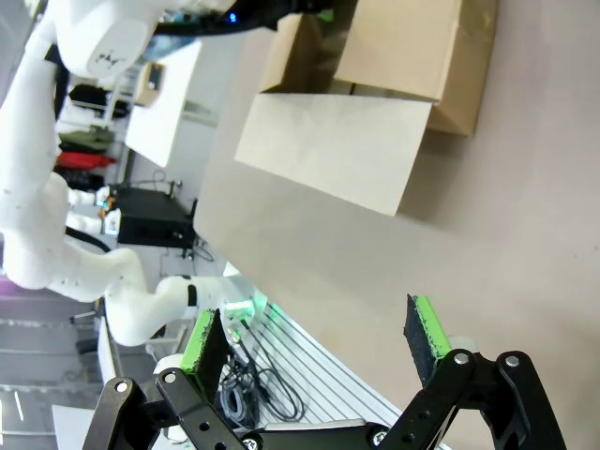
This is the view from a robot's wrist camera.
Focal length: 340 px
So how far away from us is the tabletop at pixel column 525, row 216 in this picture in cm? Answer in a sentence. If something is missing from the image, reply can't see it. Along the camera's viewing axis, the tabletop at pixel column 525, row 216 is 32.2 cm out.
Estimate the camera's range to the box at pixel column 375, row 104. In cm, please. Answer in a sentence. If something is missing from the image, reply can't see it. Relative to the camera, the box at pixel column 375, row 104 sits at a depth of 36.3 cm.
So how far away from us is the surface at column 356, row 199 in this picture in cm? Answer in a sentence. Seen from the camera, the surface at column 356, row 199 lies at a depth of 37.0 cm.
